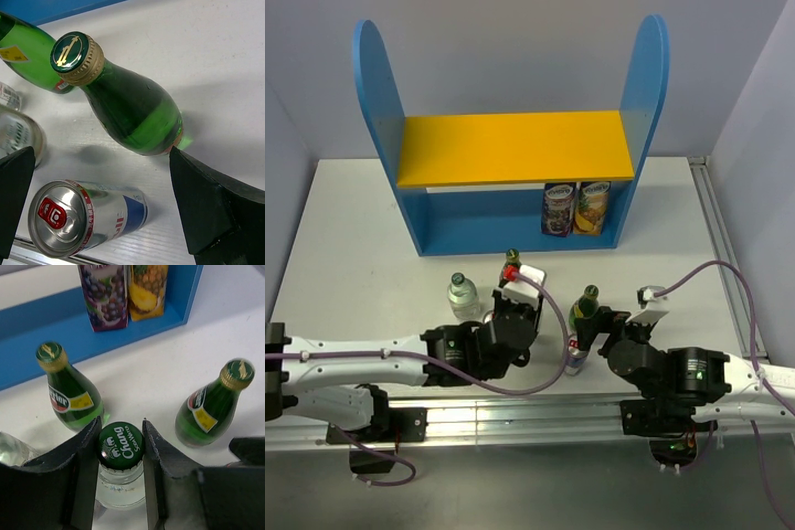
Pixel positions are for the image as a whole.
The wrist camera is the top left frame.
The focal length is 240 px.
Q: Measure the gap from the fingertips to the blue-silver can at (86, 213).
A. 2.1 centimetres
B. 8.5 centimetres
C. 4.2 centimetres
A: C
